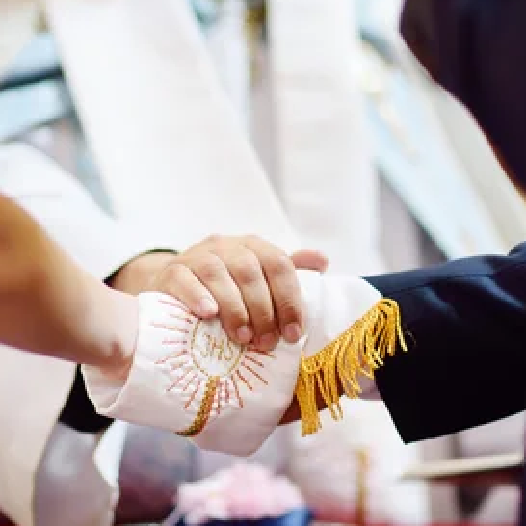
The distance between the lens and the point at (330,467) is 86.9 inches.
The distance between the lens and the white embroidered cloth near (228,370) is 61.4 inches.
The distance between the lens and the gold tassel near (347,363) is 61.5 inches.
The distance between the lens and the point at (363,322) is 62.1 inches.
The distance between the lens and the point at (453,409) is 62.9 inches.
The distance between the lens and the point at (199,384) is 60.6 inches.
